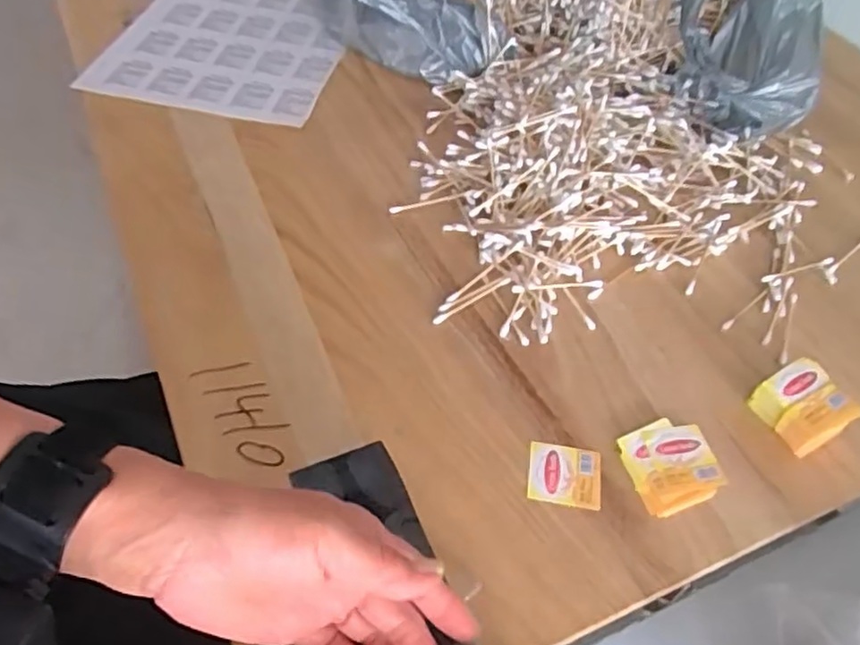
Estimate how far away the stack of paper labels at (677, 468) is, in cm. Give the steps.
Edges: (650, 423), (692, 508)
Physical size: about 5.8 cm
Size in pixels = sqrt((692 - 650)^2 + (508 - 423)^2) = 95 px
Focal length: about 680 px
Distance from the camera = focal length * physical size / size in pixels = 680 * 5.8 / 95 = 41.5 cm
